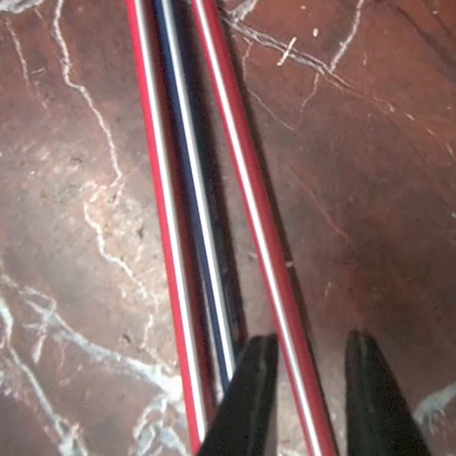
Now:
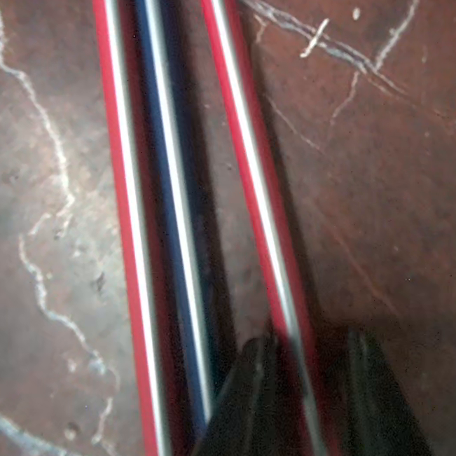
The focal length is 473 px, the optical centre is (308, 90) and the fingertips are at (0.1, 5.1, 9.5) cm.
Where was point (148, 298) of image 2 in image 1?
[176, 242]
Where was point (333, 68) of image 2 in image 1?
[300, 71]
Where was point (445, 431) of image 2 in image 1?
[393, 329]
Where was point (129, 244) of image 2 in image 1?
[161, 205]
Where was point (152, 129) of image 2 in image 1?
[175, 121]
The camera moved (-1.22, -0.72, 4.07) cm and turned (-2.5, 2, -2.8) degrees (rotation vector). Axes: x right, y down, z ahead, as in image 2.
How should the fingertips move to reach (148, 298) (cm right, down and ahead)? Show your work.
Match in image 1: (176, 242)
Lens distortion: small
Without the rotation = (176, 242) rotated by (2.5, -2, 2.8) degrees = (153, 214)
Disparity in y = 214 - 298 = -84 px
Pixels from centre = 214 - 90 = 124 px
Depth = (focal length · move down - pixels from centre · move ahead) / disparity = (473 · (-0.72) - 124 · 4.07) / (-84) = (-340.56 - 504.68) / (-84) = -845.24 / (-84) = 10.1 cm
Right of the camera ≈ -3.4 cm
Down from the camera ≈ 4.1 cm
From the fingertips = (right, down, depth) - fingertips = (-3.4, 4.1, 10.1) - (0.1, 5.1, 9.5) = (-3.5, -1.0, 0.6) cm
Between the fingers? maybe
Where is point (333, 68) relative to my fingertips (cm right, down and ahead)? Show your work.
Match in image 1: (300, 71)
Lens distortion: small
Without the rotation = (300, 71) rotated by (2.5, -2, 2.8) degrees = (285, 49)
Disparity in x = 285 - 333 = -48 px
Pixels from centre = 285 - 308 = -23 px
Depth = (focal length · move right - pixels from centre · move ahead) / disparity = (473 · (-1.22) - (-23) · 4.07) / (-48) = (-577.06 - (-93.61)) / (-48) = -483.45 / (-48) = 10.1 cm
Right of the camera = (x - centre x) · depth / focal length = (333 - 308) · 10.1 / 473 = 0.5 cm
Down from the camera = (y - centre y) · depth / focal length = (68 - 90) · 10.1 / 473 = -0.5 cm
From the fingertips = (right, down, depth) - fingertips = (0.5, -0.5, 10.1) - (0.1, 5.1, 9.5) = (0.4, -5.6, 0.6) cm
Between the fingers? no
